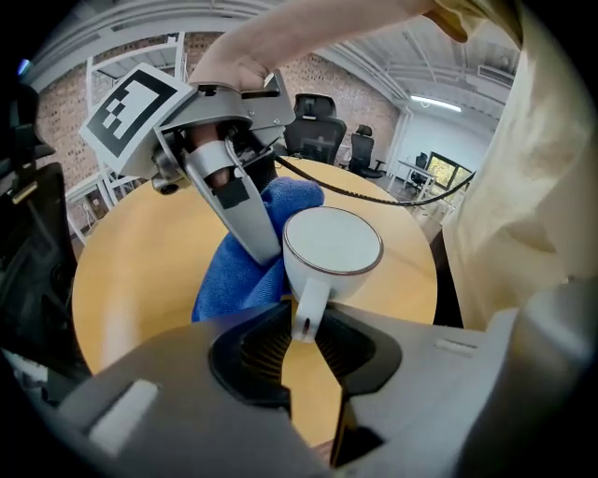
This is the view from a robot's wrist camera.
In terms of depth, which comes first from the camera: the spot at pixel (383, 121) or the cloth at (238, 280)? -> cloth at (238, 280)
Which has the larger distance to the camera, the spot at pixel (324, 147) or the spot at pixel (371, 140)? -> spot at pixel (371, 140)
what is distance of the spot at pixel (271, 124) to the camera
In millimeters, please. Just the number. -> 102
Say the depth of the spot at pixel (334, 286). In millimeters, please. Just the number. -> 89
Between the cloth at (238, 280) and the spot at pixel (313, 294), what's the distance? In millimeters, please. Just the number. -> 68
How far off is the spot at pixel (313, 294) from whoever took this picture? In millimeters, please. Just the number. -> 85
